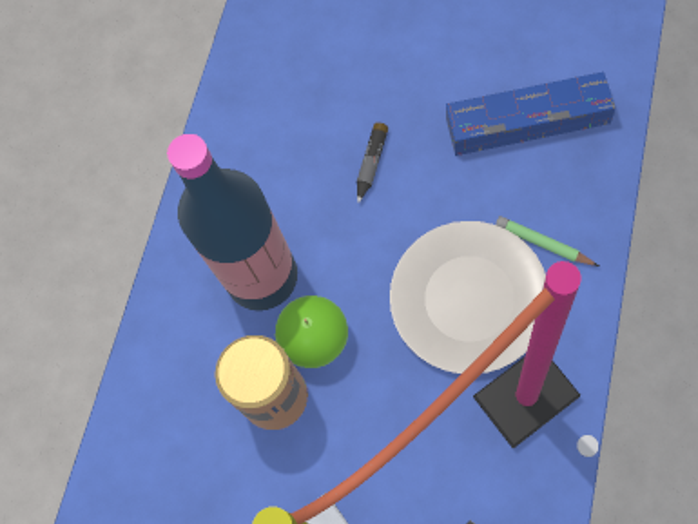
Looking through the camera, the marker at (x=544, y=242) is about 101.3 cm away.
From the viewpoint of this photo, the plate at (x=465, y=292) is 101.3 cm away.
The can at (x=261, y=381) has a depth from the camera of 88.4 cm.
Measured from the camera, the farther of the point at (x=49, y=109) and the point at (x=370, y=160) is the point at (x=49, y=109).
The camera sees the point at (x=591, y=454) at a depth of 94.8 cm.
